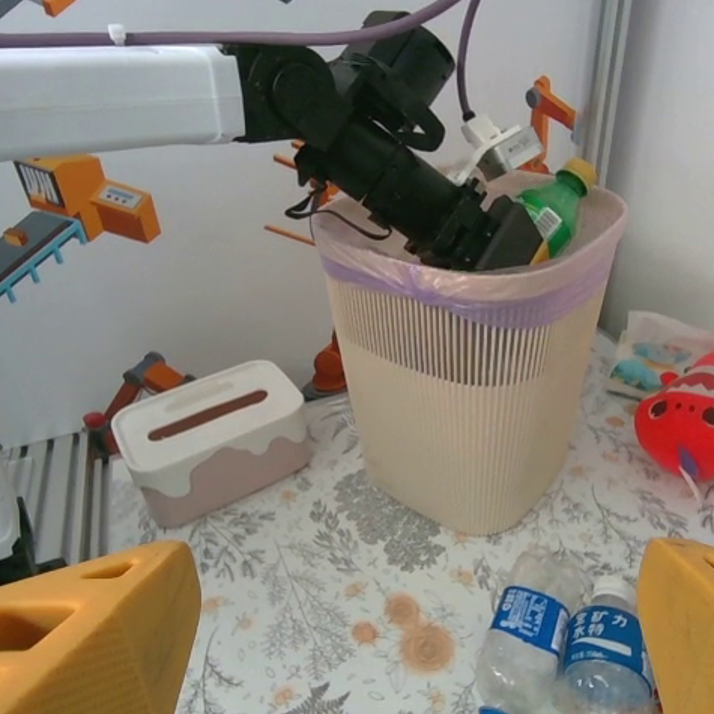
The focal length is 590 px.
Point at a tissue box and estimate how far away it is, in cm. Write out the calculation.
Pixel: (211, 430)
Edge pixels: (132, 476), (303, 399)
Apparent span = √((303 - 132)² + (476 - 399)²) = 188 px
True span ≈ 18.5 cm
Depth = focal length × true span / apparent span = 590 × 18.5 / 188 = 58.1 cm
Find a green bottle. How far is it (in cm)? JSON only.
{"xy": [552, 205], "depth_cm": 49.1}
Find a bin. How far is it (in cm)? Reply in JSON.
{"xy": [459, 402], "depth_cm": 49.0}
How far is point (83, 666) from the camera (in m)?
0.064
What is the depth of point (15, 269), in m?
0.629
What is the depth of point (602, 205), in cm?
54.4
